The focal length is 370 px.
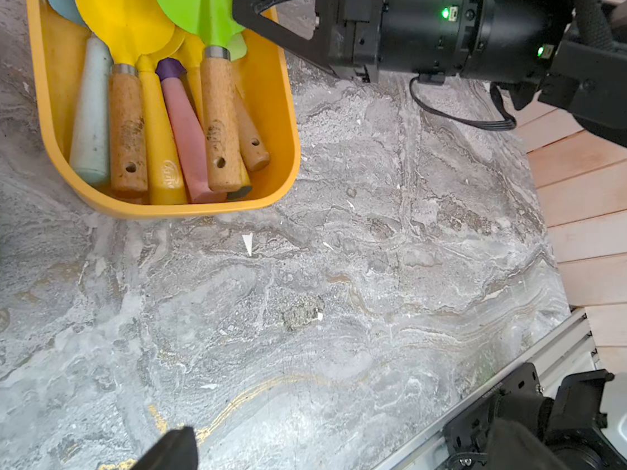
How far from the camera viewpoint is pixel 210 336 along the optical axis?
30.2 centimetres

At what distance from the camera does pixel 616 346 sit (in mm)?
602

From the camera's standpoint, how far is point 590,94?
17.8 cm

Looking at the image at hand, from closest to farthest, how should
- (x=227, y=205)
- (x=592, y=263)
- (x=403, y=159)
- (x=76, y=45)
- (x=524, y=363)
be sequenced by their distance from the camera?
(x=227, y=205) < (x=76, y=45) < (x=403, y=159) < (x=524, y=363) < (x=592, y=263)

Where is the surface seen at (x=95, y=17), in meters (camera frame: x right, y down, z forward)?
(-0.145, -0.138, 0.263)

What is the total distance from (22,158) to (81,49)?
0.087 meters

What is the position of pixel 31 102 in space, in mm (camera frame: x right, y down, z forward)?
(-191, -86, 272)

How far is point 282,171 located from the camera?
300mm

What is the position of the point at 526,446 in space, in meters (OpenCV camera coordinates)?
(0.046, 0.042, 0.077)

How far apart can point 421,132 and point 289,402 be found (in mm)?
345

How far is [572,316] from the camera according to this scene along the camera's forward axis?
1.967 ft

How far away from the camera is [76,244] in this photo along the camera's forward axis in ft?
0.886

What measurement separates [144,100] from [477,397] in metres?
0.454

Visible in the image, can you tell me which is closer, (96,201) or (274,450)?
(96,201)

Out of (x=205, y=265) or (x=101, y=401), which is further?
(x=205, y=265)

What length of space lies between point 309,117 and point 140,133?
0.581 ft

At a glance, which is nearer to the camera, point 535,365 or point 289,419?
point 289,419

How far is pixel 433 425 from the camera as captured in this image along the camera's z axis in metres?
0.401

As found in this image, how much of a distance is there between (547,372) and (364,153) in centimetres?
41.3

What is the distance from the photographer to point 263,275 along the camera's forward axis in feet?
1.096

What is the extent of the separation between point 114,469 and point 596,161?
72.9 centimetres

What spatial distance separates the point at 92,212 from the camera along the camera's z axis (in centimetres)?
27.8

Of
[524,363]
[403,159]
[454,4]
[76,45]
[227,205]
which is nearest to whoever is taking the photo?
[454,4]
